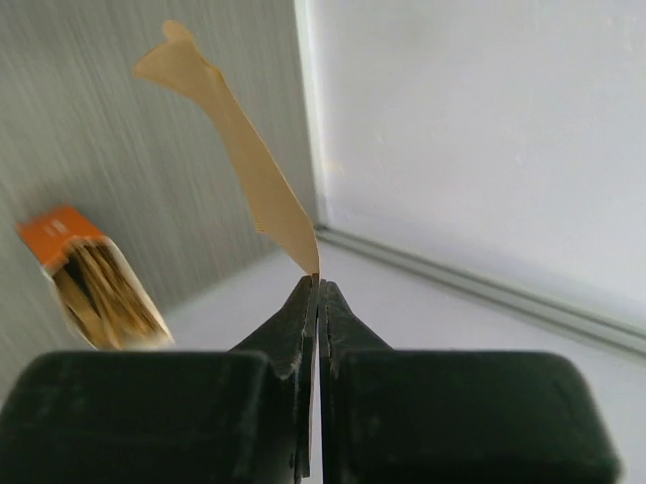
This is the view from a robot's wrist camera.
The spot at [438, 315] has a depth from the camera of 56 cm.
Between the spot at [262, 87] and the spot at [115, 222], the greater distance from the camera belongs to the spot at [262, 87].
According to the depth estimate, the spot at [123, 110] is 44 cm from the camera.
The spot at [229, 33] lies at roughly 51 cm from the camera.
